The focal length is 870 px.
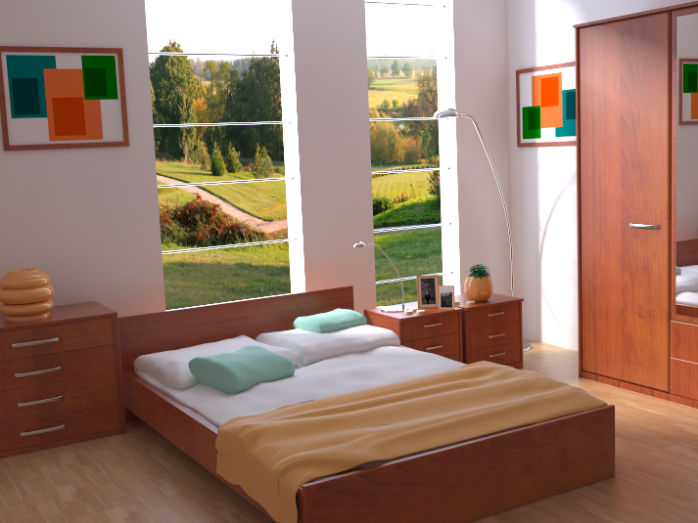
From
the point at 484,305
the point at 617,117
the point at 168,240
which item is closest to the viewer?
the point at 617,117

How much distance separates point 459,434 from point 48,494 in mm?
1731

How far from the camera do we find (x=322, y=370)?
4.20m

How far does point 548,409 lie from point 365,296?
2203 millimetres

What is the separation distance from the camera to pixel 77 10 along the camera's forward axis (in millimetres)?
4430

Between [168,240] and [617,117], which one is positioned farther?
[168,240]

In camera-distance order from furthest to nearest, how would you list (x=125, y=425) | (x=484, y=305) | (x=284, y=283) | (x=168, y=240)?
(x=284, y=283) → (x=168, y=240) → (x=484, y=305) → (x=125, y=425)

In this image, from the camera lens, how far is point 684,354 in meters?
4.45

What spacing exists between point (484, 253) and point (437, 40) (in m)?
1.48

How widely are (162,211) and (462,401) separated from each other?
4026 mm

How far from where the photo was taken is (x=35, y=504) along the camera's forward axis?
3.47 meters

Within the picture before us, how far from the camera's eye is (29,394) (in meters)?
4.08

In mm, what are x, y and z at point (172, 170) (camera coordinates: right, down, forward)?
(-1419, -733, 6944)

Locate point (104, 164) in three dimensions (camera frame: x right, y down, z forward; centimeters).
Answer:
(-130, -52, 457)

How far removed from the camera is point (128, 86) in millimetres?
4604

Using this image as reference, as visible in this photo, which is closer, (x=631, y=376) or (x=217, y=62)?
(x=631, y=376)

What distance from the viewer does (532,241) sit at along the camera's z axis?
595 centimetres

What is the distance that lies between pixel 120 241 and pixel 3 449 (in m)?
1.23

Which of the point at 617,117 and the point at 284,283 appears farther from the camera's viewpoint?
the point at 284,283

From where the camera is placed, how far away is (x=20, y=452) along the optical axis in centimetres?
408

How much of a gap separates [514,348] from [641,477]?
1.78 metres

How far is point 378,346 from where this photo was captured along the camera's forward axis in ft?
15.1

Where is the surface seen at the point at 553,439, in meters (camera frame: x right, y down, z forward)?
(0.78, 0.68, 3.36)
